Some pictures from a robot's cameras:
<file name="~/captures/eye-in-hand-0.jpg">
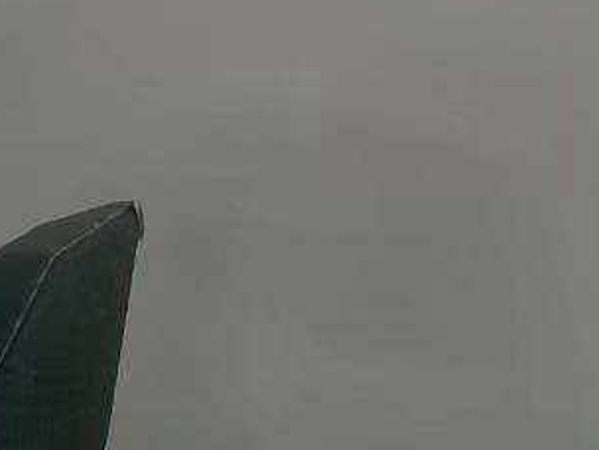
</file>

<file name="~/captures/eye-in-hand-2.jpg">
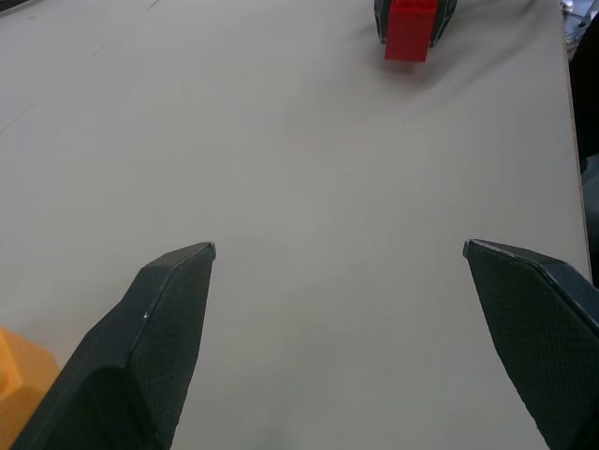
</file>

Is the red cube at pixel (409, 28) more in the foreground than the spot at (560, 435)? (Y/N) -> N.
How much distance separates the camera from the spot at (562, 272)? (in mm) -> 71
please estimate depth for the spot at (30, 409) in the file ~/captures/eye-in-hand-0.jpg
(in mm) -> 67
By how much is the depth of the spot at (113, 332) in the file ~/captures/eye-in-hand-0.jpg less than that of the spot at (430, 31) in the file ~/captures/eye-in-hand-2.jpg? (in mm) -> 172
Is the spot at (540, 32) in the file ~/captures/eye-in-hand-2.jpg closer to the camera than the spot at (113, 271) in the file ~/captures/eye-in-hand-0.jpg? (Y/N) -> N.
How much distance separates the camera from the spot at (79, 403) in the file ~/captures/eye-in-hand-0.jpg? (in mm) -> 79
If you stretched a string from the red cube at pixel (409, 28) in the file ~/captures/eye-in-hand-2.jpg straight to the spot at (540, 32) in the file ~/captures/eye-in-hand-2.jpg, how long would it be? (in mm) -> 138
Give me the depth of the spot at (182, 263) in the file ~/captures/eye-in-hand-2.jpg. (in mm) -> 78
